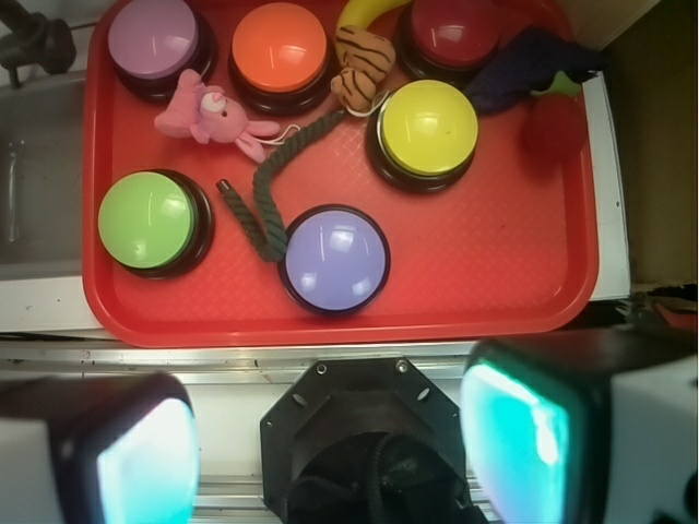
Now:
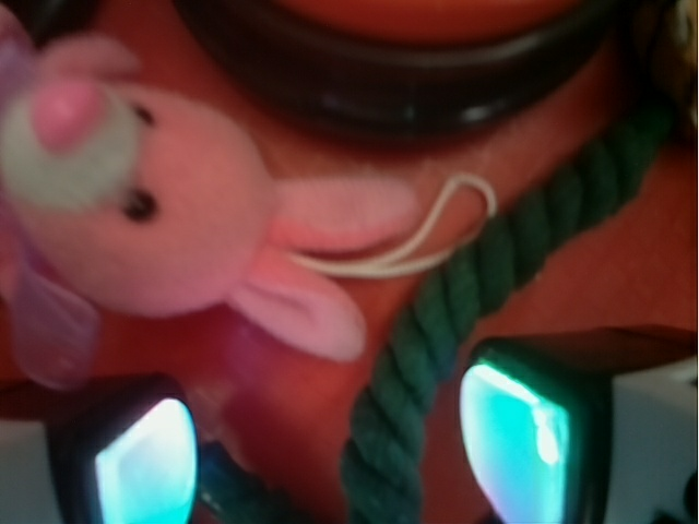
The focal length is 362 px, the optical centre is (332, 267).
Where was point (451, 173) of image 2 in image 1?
[290, 123]
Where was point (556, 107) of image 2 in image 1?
[318, 110]
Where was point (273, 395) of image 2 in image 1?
[240, 173]
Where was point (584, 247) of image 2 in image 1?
[323, 144]
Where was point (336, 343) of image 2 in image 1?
[257, 154]
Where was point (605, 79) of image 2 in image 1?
[332, 104]
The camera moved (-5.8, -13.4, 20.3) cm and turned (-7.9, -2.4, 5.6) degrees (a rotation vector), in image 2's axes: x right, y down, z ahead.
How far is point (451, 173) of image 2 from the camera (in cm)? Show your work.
Same point in image 1: (290, 123)
Lens distortion: small
Corrected for the turn = (290, 123) rotated by (7.9, 2.4, -5.6) degrees = (286, 67)
Disparity in x = 286 - 451 = -165 px
Pixels from centre = 286 - 332 = -46 px
Depth = (focal length * move right - pixels from centre * move ahead) / disparity = (362 * (-5.8) - (-46) * 20.3) / (-165) = (-2099.6 - (-933.8)) / (-165) = -1165.8 / (-165) = 7.1 cm
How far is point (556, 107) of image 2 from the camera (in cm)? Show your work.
Same point in image 1: (318, 110)
Lens distortion: too large to triangulate
Estimated depth ≈ 6.7 cm
